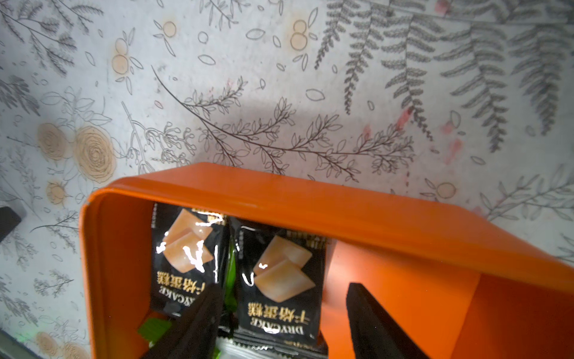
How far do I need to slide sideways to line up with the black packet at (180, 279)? 5.7 centimeters to the left
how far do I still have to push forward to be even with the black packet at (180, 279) ~1.2 centimeters
